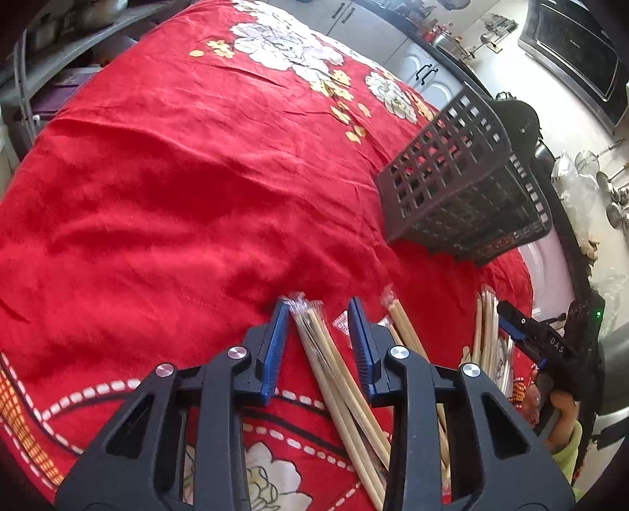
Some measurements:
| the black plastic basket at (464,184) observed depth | 12.5 cm |
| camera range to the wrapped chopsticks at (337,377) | 11.6 cm |
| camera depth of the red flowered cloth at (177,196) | 11.0 cm |
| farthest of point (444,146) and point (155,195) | point (444,146) |
